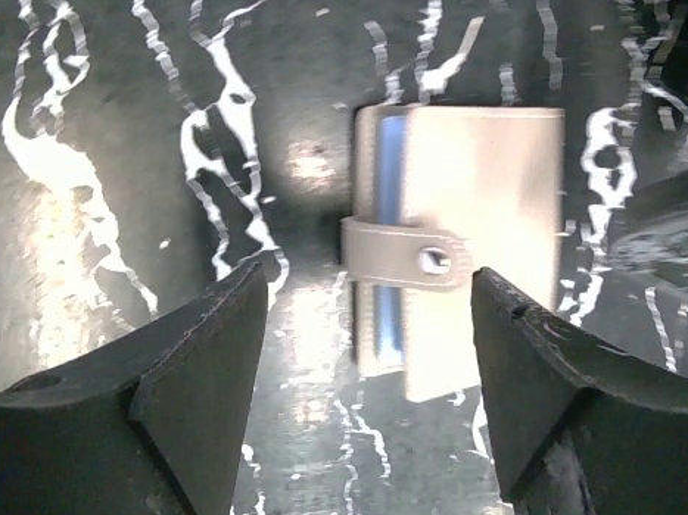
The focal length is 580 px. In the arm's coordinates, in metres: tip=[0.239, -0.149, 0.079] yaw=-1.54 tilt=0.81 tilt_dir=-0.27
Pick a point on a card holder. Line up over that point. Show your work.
Card holder: pixel (481, 167)
Where the gripper would land: (311, 238)
Gap right in the image ≈ 0.057 m
Gap up in the image ≈ 0.028 m
Image right, in the arm's axes = (cos(yaw), sin(yaw)) = (cos(-1.54), sin(-1.54)) = (0.031, -1.000)
Image up, in the arm's axes = (-sin(yaw), cos(yaw)) = (1.000, 0.031)
Move = gap right × image right + gap up × image up = 0.057 × (0.031, -1.000) + 0.028 × (1.000, 0.031) = (0.030, -0.056) m
Target = tip + move = (0.239, -0.149) + (0.030, -0.056) = (0.269, -0.205) m
Distance to move = √(0.030² + (-0.056)²) = 0.064 m
Lined up already (within 0.02 m)? 0.064 ≥ 0.02, so no
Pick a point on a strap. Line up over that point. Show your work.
Strap: pixel (389, 255)
Where the gripper would land: (311, 238)
Gap right in the image ≈ 0.024 m
Gap up in the image ≈ -0.003 m
Image right, in the arm's axes = (cos(yaw), sin(yaw)) = (cos(-1.54), sin(-1.54)) = (0.031, -1.000)
Image up, in the arm's axes = (-sin(yaw), cos(yaw)) = (1.000, 0.031)
Move = gap right × image right + gap up × image up = 0.024 × (0.031, -1.000) + (-0.003) × (1.000, 0.031) = (-0.002, -0.024) m
Target = tip + move = (0.239, -0.149) + (-0.002, -0.024) = (0.237, -0.173) m
Distance to move = √((-0.002)² + (-0.024)²) = 0.024 m
Lined up already (within 0.02 m)? 0.024 ≥ 0.02, so no
